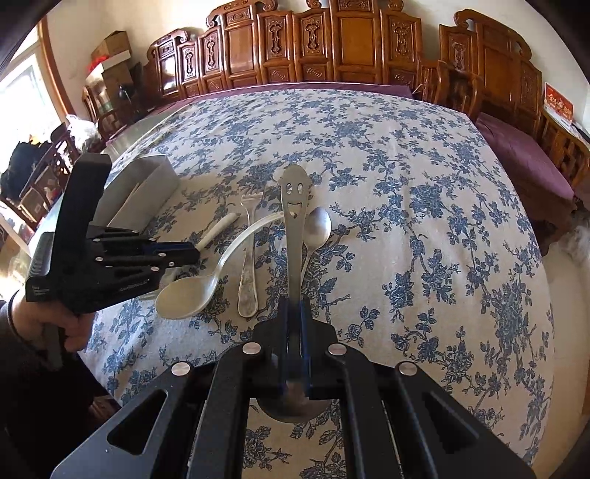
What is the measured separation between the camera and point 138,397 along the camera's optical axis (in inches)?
1.94

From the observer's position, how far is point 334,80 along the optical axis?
989 mm

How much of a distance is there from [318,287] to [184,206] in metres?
0.226

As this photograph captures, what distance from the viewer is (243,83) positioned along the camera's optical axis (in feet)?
3.791

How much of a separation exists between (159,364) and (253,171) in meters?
0.280

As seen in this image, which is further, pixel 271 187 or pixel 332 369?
pixel 271 187

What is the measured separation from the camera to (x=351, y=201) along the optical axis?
258 mm

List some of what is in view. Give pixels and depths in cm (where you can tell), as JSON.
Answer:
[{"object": "tablecloth", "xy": [405, 228], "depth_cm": 22.5}, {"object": "smiley-face spoon", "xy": [293, 228], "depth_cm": 12.6}, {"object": "window", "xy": [22, 96]}, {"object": "carved wooden chairs", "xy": [332, 44]}, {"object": "counter", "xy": [405, 184], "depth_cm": 26.6}]

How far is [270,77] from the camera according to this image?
1.089 m

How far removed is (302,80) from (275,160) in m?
1.105

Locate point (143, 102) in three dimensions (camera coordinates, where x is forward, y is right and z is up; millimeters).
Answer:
(1356, -1323, 1292)

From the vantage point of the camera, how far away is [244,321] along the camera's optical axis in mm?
190

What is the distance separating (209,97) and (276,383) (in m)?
1.589

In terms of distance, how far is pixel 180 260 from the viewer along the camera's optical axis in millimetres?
208

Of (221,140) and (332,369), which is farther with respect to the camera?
(221,140)

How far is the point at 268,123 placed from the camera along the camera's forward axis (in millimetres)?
429

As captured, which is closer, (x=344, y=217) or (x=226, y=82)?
(x=344, y=217)

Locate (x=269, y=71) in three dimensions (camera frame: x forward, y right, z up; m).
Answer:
(1.058, -0.143, 1.068)
